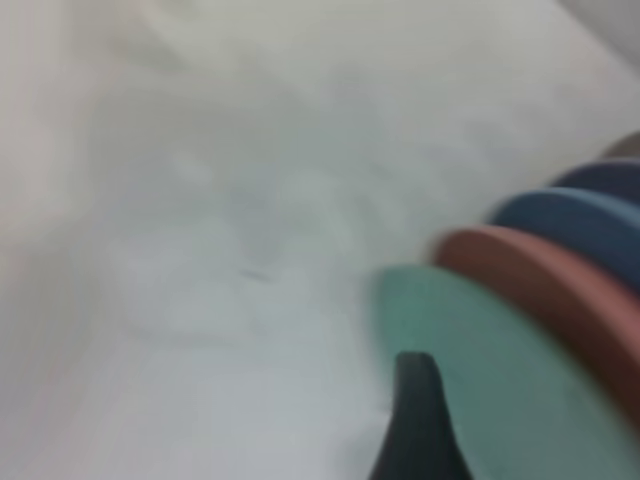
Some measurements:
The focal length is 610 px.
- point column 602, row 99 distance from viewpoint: 45.9 cm
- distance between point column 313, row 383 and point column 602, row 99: 30.1 cm
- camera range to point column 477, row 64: 46.4 cm
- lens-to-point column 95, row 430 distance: 37.8 cm
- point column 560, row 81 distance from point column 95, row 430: 40.8 cm
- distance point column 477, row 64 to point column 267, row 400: 29.2 cm
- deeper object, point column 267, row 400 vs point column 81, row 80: Point column 81, row 80
